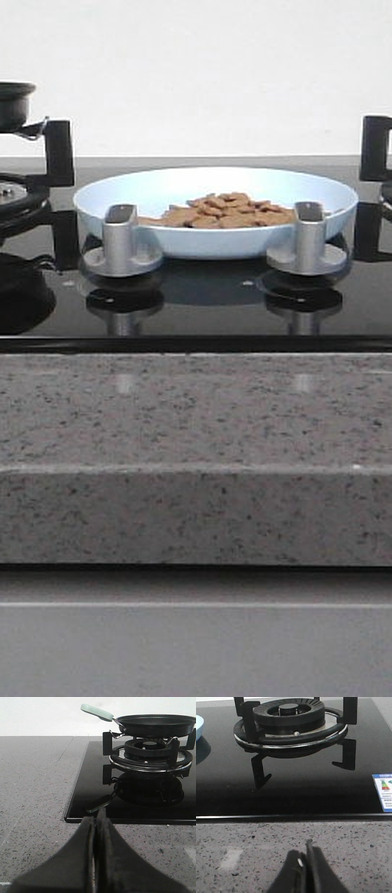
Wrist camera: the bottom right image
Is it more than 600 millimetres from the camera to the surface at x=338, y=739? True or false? false
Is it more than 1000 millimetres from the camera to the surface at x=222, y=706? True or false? false
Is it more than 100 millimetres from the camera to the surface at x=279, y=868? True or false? true
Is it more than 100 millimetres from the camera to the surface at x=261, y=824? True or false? true
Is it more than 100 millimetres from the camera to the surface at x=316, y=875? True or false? false
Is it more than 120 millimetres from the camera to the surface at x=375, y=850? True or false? true
